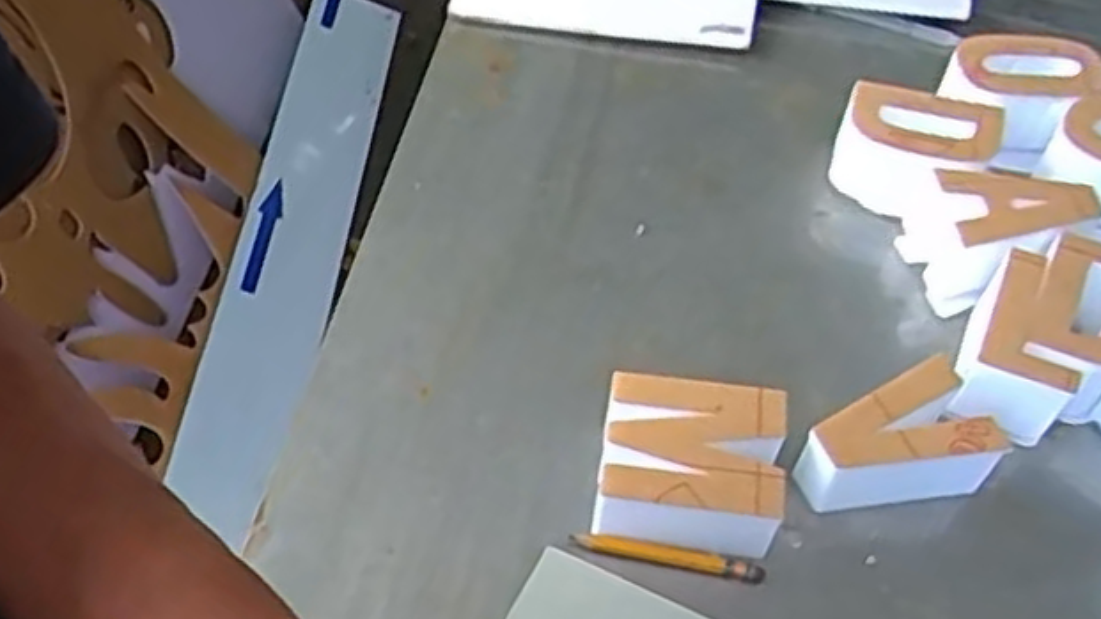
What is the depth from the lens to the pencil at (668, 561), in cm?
52.1
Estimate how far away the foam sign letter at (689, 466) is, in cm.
52.5
